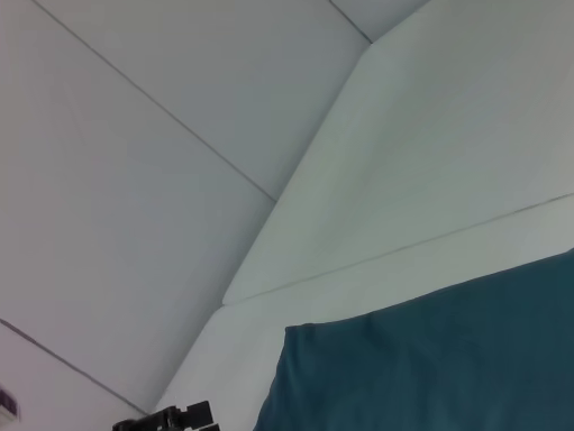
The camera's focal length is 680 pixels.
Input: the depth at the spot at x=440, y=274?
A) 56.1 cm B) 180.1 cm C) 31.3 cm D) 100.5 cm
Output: A) 56.1 cm
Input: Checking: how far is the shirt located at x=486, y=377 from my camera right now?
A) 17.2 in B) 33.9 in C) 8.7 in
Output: A) 17.2 in
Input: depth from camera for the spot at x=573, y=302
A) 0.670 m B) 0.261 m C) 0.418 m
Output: C) 0.418 m
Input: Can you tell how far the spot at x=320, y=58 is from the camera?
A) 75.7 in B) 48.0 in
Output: B) 48.0 in
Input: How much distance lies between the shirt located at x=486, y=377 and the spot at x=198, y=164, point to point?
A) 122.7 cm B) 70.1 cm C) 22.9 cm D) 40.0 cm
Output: B) 70.1 cm
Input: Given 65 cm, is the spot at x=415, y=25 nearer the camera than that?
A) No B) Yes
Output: A) No
